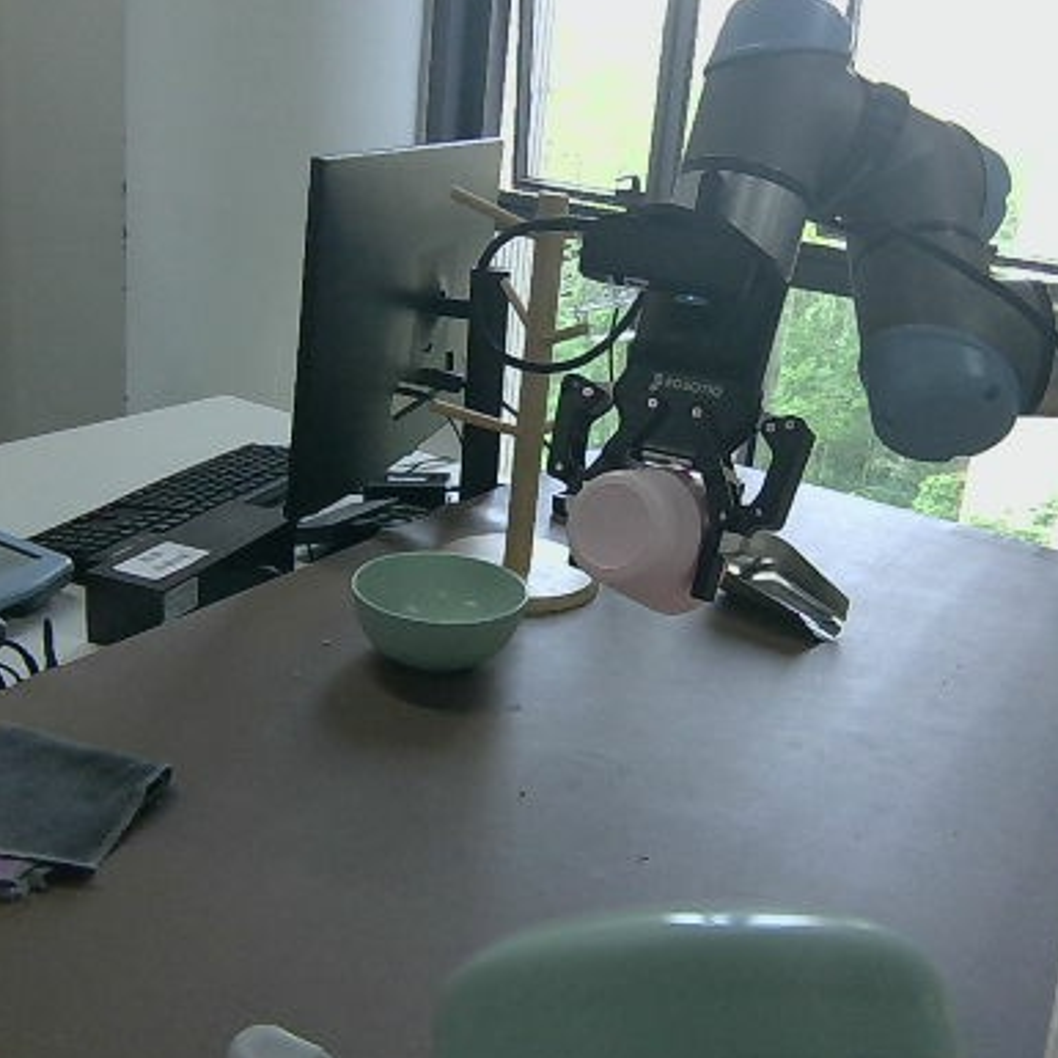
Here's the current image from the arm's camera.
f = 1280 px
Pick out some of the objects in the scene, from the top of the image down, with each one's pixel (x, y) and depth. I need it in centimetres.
- black computer monitor: [394, 317]; 124.9 cm
- black keyboard: [254, 474]; 155.3 cm
- metal scoop: [765, 572]; 115.4 cm
- green bowl: [424, 611]; 102.2 cm

